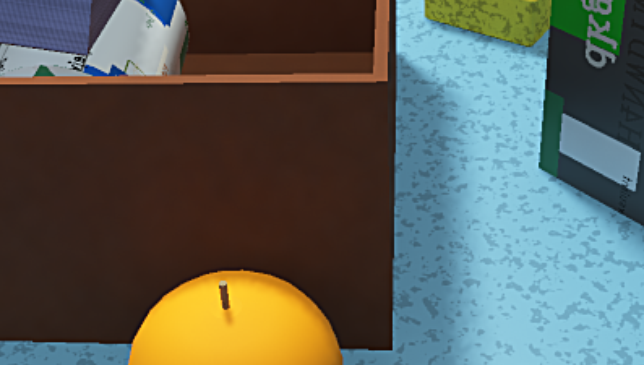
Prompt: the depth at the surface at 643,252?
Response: 47 cm

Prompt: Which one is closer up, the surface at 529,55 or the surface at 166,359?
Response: the surface at 166,359

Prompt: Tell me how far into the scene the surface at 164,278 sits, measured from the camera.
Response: 42 cm

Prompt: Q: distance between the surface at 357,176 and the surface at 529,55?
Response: 22 cm

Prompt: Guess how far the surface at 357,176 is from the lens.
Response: 39 cm

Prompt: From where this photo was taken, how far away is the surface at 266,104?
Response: 37 cm

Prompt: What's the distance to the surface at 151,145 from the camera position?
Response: 38 cm

